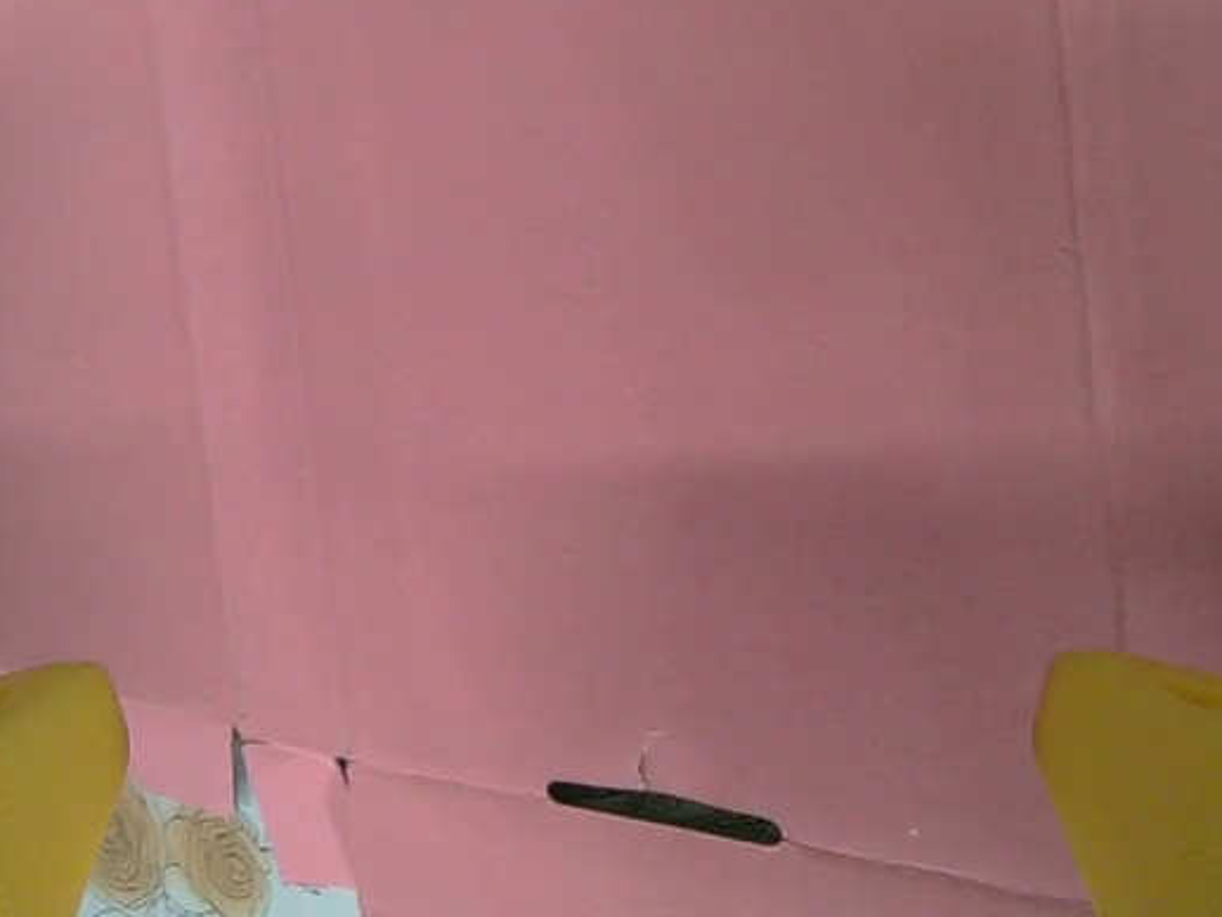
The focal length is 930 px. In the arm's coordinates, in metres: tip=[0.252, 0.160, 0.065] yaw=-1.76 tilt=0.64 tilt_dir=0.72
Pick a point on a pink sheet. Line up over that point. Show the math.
Pink sheet: at (613, 284)
Going straight down, the gripper lands at: (754, 564)
Gap right in the image ≈ -0.022 m
Gap up in the image ≈ 0.043 m
Image right, in the arm's axes = (cos(yaw), sin(yaw)) = (cos(-1.76), sin(-1.76)) = (-0.188, -0.982)
Image up, in the arm's axes = (-sin(yaw), cos(yaw)) = (0.982, -0.188)
Move = gap right · image right + gap up · image up = -0.022 · (-0.188, -0.982) + 0.043 · (0.982, -0.188) = (0.046, 0.014) m
Goal = tip + move = (0.252, 0.160) + (0.046, 0.014) = (0.298, 0.174) m
Distance to move = √(0.046² + 0.014²) = 0.048 m
Lined up before moving (within 0.02 m)? 0.048 ≥ 0.02, so no
